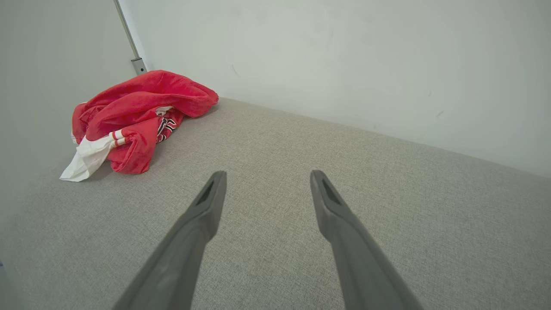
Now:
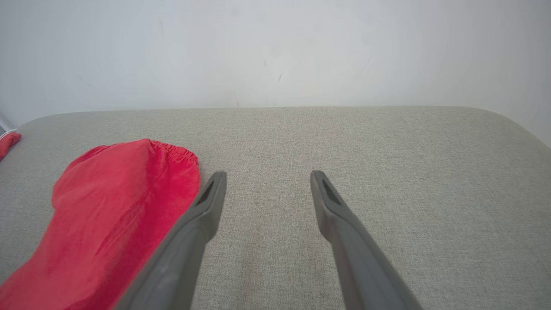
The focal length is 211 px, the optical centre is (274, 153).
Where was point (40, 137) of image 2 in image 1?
[208, 116]
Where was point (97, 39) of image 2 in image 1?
[263, 38]
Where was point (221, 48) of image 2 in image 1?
[384, 69]
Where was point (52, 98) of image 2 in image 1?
[202, 78]
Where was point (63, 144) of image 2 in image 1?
[230, 129]
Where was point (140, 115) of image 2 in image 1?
[295, 119]
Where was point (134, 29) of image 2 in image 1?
[301, 34]
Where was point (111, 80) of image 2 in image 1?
[259, 75]
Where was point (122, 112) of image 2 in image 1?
[276, 111]
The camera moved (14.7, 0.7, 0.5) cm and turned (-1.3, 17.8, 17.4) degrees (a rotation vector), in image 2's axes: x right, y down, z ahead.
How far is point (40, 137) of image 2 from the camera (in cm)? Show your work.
Match in image 1: (208, 116)
Lens distortion: too large to triangulate
Depth by eye ~ 36.3 cm
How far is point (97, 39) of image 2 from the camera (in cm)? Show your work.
Match in image 1: (263, 38)
Lens distortion: too large to triangulate
Depth by eye ~ 49.7 cm
